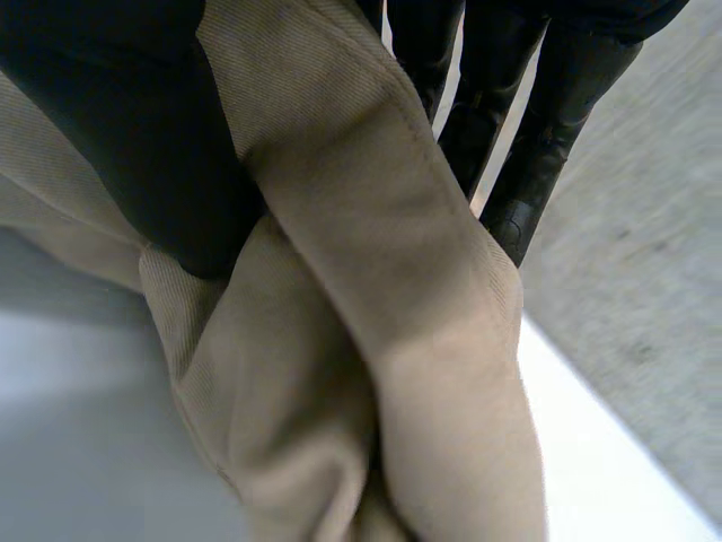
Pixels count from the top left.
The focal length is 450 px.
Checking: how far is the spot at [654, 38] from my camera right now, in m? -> 0.518 m.
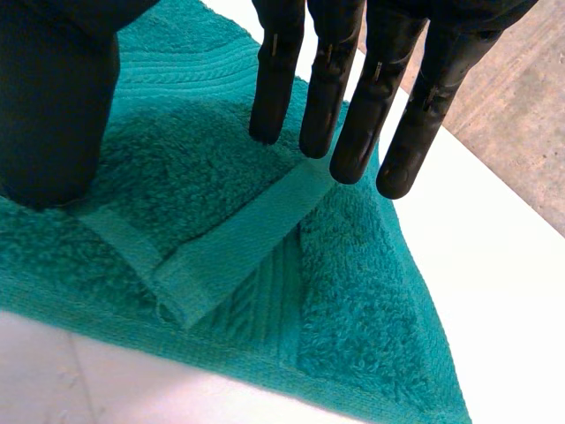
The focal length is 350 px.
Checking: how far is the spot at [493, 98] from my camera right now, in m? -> 0.483 m.
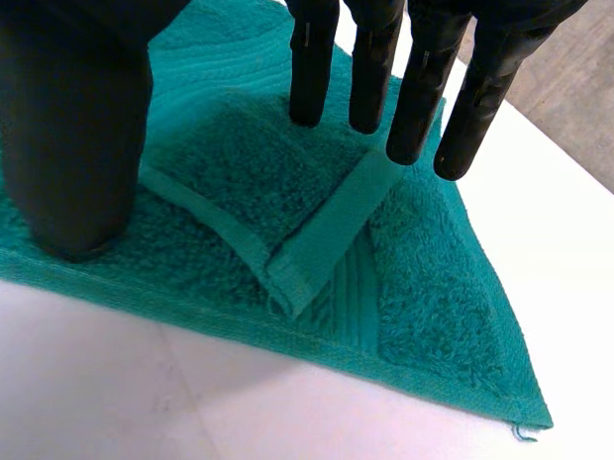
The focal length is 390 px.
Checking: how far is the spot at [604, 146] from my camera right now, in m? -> 0.461 m.
